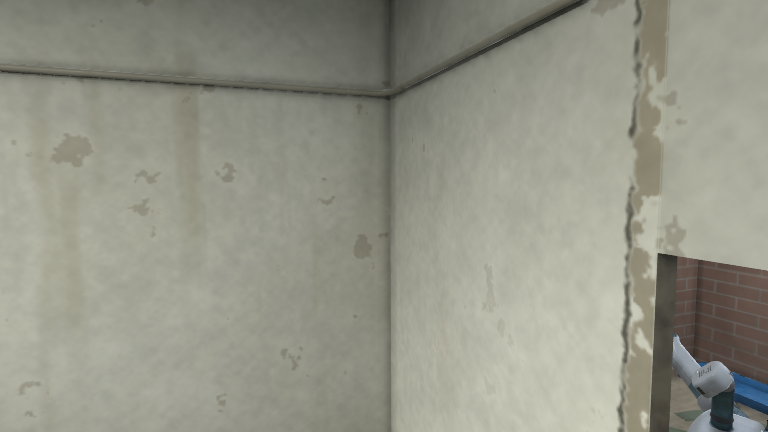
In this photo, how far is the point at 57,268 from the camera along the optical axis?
1040mm

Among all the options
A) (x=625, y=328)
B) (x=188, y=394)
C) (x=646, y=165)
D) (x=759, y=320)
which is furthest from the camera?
(x=759, y=320)

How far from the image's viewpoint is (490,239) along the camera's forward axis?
84.2cm

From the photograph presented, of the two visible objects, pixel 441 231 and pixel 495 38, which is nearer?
pixel 495 38

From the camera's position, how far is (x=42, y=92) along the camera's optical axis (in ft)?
3.294

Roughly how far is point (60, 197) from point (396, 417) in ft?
3.636

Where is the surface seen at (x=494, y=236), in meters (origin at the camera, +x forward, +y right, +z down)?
(0.830, 0.214, 0.040)

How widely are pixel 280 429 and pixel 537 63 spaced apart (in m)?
1.183

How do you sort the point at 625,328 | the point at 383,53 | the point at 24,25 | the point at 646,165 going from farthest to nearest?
1. the point at 383,53
2. the point at 24,25
3. the point at 625,328
4. the point at 646,165

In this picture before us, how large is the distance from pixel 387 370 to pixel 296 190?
64.2cm

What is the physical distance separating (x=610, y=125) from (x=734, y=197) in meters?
0.179

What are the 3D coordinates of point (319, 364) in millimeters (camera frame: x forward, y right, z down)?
(1292, -194, 447)

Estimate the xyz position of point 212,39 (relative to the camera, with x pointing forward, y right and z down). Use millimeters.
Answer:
(1124, -449, -462)

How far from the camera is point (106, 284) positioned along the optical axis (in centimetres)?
107.9

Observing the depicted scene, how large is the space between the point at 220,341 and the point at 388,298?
0.504 metres

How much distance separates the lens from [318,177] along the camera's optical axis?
4.100ft

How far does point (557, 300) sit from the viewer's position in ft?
2.225

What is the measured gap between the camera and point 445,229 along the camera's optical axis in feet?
3.316

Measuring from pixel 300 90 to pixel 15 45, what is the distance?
0.648 meters

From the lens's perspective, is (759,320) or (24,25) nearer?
(24,25)

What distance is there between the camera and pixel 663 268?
52.5 centimetres

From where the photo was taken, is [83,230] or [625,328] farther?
[83,230]

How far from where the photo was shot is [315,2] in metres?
1.210
